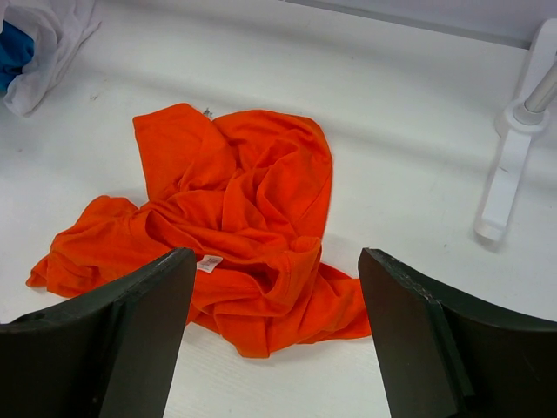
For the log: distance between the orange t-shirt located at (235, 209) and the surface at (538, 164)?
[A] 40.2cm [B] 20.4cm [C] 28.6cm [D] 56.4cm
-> A
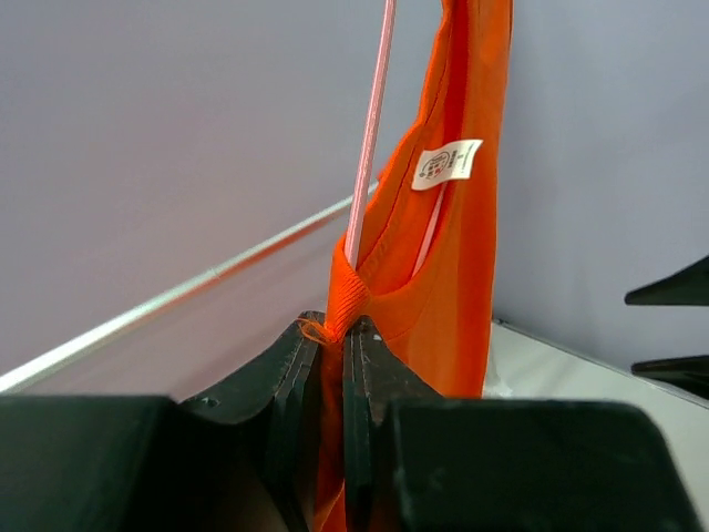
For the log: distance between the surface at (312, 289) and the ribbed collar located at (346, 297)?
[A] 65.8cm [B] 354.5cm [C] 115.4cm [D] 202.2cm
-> A
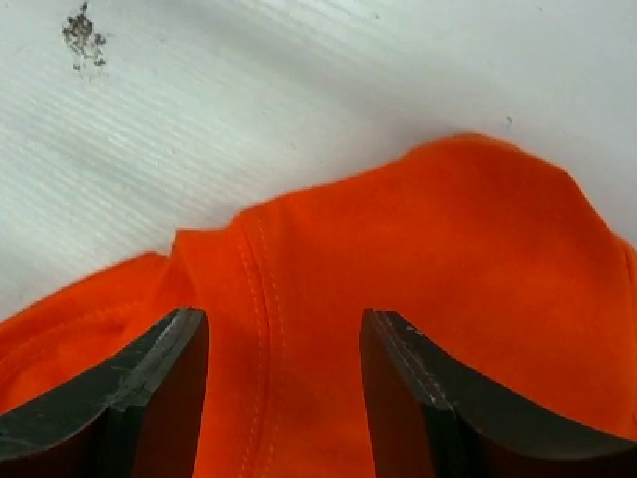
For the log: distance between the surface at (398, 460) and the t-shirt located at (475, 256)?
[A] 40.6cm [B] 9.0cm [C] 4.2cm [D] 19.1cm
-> B
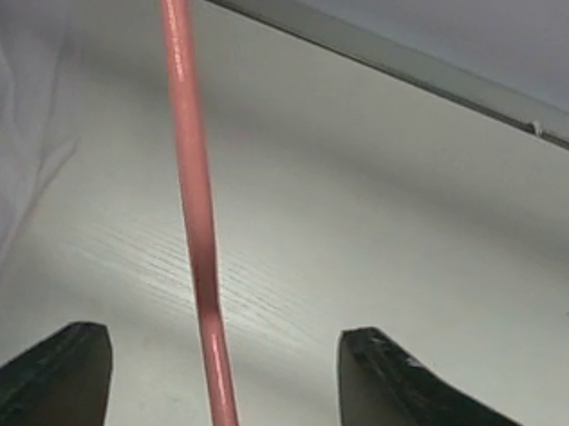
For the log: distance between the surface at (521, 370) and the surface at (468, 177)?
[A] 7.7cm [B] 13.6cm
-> B
